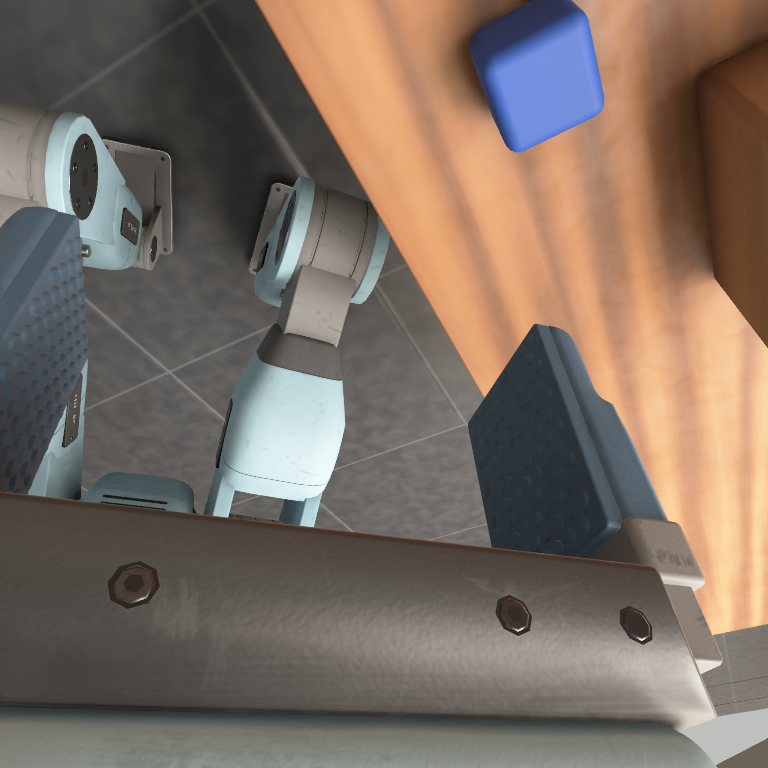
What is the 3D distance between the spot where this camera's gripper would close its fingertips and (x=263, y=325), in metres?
1.286

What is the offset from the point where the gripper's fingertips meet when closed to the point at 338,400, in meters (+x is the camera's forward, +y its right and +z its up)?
(0.559, -0.039, -0.030)

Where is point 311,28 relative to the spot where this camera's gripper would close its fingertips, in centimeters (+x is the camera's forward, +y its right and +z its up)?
(15.4, -2.0, 16.8)

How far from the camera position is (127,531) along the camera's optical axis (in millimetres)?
61

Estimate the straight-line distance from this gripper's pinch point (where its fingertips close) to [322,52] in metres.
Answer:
0.229

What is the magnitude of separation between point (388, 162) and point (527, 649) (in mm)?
315

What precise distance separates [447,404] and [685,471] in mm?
1041

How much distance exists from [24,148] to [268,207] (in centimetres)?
58.5

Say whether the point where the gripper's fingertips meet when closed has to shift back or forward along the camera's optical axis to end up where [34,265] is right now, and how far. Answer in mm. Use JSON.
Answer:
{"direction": "back", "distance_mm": 38}

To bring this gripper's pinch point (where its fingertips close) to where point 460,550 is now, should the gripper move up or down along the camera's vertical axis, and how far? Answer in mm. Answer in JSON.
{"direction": "down", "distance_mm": 32}

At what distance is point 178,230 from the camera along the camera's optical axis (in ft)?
3.875

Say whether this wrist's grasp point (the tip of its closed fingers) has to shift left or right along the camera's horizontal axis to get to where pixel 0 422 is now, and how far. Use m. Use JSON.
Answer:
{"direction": "left", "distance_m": 0.040}

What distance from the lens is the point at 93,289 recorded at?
1.277 meters

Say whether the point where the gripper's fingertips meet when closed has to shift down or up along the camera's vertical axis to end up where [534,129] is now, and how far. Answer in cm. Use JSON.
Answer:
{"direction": "up", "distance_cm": 11.4}

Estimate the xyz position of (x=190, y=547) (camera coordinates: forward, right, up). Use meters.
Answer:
(0.062, -0.021, -0.018)

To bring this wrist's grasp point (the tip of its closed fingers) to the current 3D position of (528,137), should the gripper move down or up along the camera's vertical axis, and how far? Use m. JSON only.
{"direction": "up", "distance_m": 0.111}

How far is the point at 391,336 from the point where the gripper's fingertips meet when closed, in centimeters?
130.2

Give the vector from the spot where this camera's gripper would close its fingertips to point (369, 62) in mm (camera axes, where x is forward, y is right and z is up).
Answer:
(167, 9, 158)

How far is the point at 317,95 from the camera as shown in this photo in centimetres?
30.7

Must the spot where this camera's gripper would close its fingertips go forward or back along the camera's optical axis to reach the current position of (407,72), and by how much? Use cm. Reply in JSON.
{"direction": "forward", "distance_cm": 17.1}
